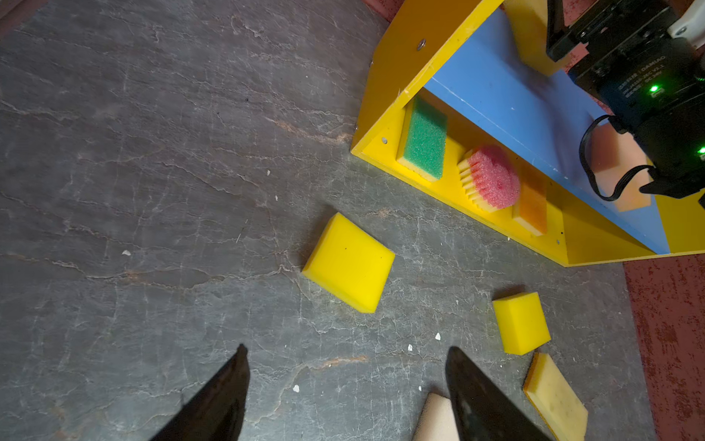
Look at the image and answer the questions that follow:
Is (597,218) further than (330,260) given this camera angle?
Yes

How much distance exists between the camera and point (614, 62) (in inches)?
9.15

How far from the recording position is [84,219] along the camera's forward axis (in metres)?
0.20

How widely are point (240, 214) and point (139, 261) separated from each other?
91 millimetres

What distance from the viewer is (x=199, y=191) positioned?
0.25 m

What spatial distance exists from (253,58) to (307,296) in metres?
0.28

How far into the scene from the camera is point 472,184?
408mm

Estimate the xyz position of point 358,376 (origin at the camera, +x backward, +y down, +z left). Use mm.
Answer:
(-275, 158, -7)

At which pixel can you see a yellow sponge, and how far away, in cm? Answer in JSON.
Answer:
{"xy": [349, 262], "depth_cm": 27.1}

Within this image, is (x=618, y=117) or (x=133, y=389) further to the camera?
(x=618, y=117)

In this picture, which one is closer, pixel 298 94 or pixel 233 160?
pixel 233 160

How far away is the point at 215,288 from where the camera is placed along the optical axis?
23.3 centimetres

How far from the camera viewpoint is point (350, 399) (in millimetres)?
264

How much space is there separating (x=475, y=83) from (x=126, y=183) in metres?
0.35

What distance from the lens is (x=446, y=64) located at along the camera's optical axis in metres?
0.24

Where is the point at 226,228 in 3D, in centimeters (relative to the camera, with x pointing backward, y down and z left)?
(-25.0, 0.7, 12.7)

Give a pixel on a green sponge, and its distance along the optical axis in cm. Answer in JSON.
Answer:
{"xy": [424, 144], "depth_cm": 37.1}

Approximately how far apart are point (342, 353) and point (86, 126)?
0.32 metres

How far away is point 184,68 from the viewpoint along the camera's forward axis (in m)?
0.27
